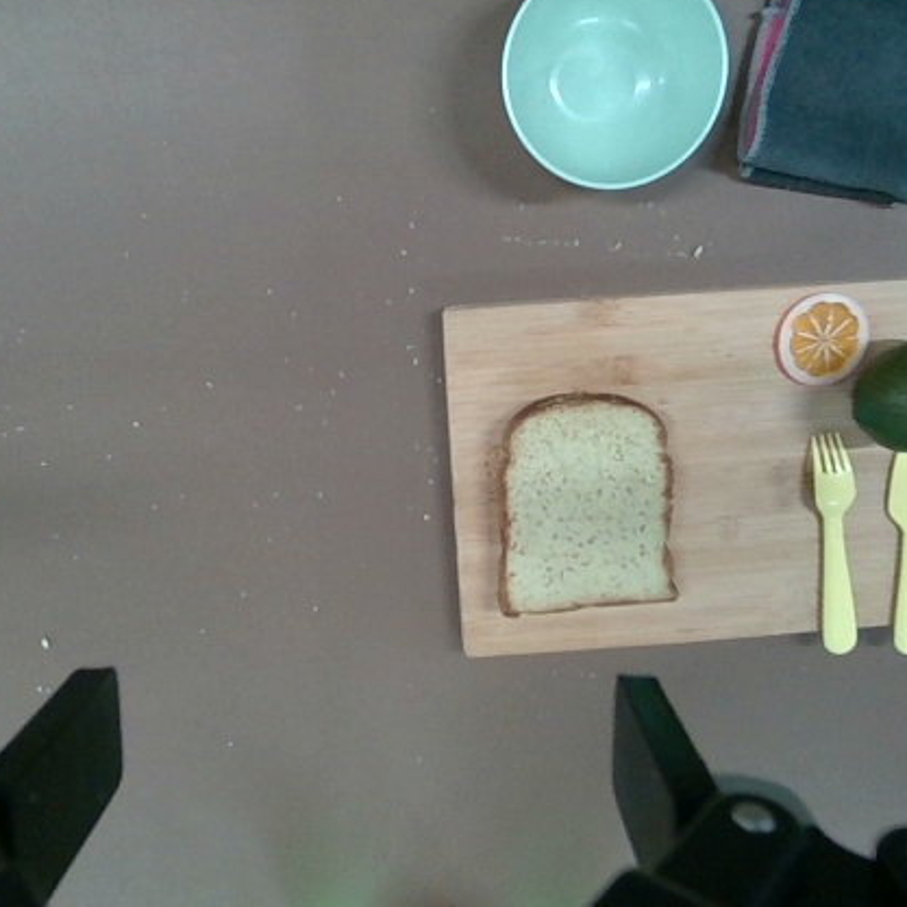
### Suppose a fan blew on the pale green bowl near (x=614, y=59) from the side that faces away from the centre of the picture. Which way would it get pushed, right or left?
Left.

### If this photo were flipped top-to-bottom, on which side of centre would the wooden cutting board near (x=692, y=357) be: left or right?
Right.

